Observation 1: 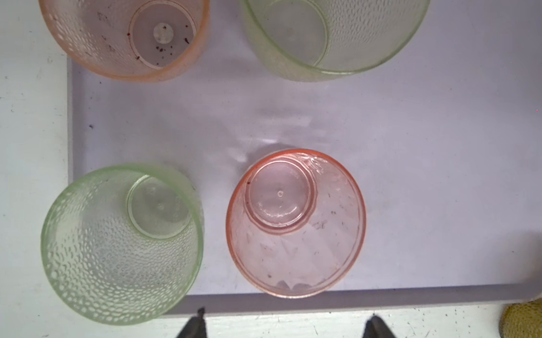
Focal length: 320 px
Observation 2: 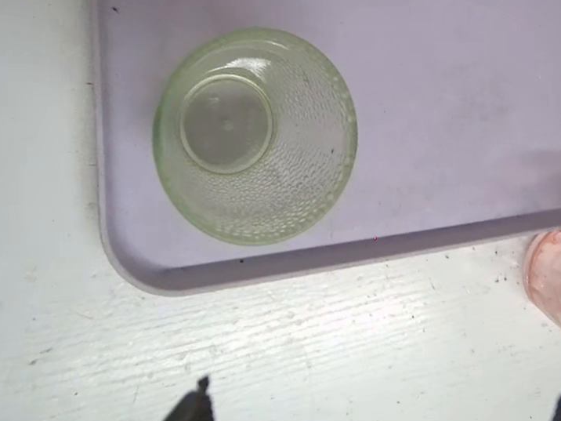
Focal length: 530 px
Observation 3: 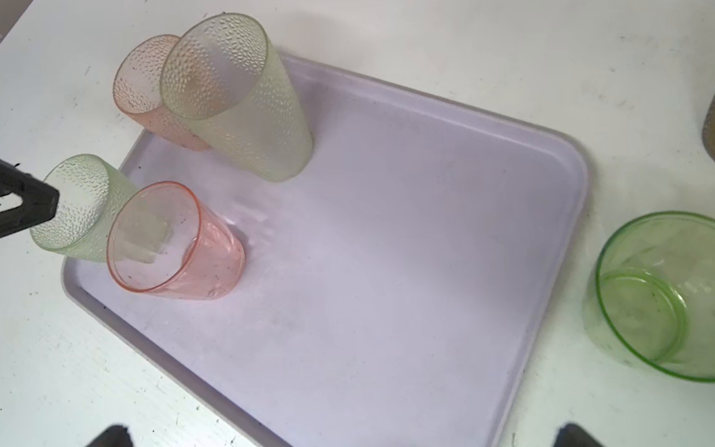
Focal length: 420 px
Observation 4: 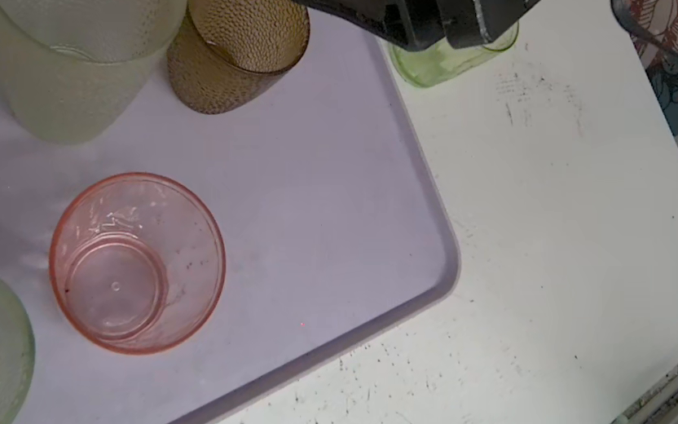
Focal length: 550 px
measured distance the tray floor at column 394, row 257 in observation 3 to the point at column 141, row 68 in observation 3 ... 10 in
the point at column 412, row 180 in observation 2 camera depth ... 12 in
